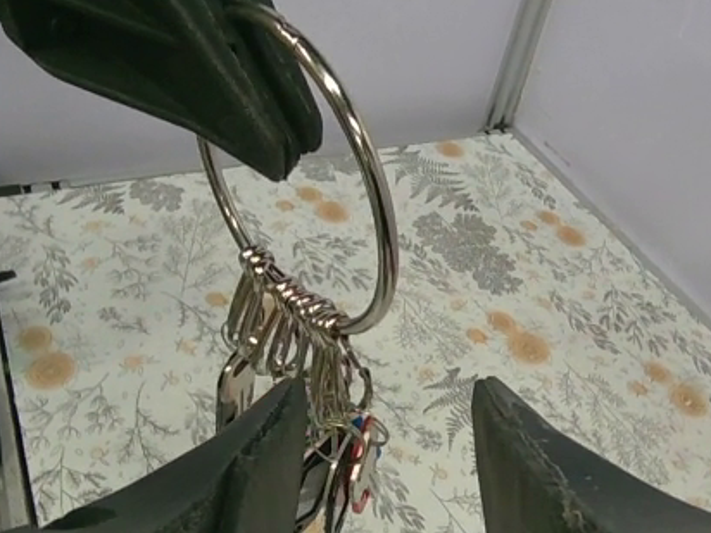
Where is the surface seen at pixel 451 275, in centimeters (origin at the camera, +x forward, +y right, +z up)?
(75.5, 10.7, -1.0)

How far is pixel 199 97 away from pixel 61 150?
2.392ft

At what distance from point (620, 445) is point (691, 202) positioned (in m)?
0.340

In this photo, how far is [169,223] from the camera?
2.459ft

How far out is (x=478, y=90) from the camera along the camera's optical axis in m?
1.026

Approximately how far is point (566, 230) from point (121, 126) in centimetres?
56.1

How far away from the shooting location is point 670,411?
65.0cm

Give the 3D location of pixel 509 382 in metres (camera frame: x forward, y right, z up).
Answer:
(0.649, 0.151, -0.113)

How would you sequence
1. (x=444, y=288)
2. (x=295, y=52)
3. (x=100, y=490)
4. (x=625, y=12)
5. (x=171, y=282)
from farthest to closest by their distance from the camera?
1. (x=625, y=12)
2. (x=444, y=288)
3. (x=171, y=282)
4. (x=100, y=490)
5. (x=295, y=52)

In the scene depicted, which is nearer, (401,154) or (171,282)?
(171,282)

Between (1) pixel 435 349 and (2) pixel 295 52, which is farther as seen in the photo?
(1) pixel 435 349

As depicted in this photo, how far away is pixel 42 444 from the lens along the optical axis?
0.534m

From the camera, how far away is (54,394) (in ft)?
1.866

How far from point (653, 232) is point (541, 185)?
16.0cm

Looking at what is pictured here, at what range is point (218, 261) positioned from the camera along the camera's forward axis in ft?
2.349

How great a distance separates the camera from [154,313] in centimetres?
65.0

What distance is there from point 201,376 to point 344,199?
0.315 metres

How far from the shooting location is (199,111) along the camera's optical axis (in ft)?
0.555

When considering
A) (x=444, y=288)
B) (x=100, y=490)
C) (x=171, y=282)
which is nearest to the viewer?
(x=100, y=490)

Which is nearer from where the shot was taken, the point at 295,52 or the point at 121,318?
the point at 295,52

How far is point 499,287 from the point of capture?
0.752 meters

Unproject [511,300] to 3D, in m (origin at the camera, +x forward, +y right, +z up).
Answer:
(0.737, 0.172, -0.038)

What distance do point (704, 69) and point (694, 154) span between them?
94mm
